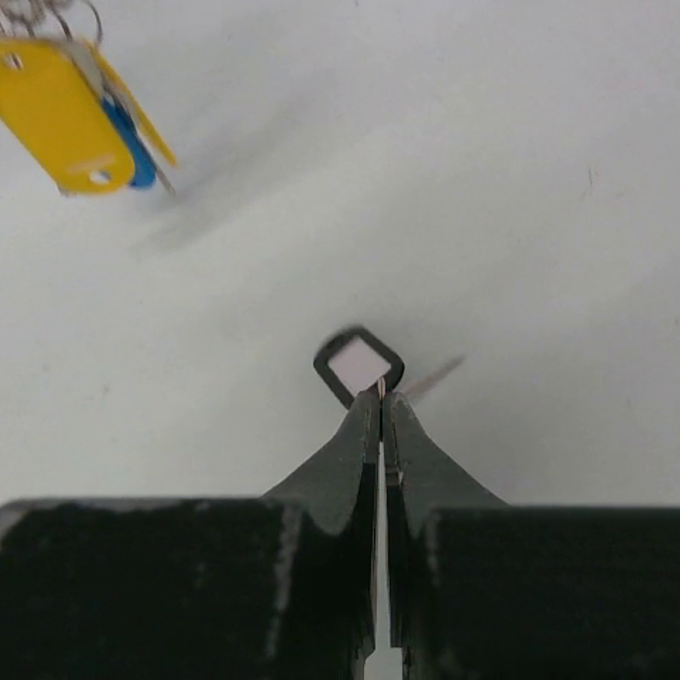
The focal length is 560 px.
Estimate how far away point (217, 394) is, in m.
0.19
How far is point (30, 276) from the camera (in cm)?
20.5
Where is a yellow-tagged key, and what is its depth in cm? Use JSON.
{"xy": [29, 81], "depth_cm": 14.1}
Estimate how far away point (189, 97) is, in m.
0.23
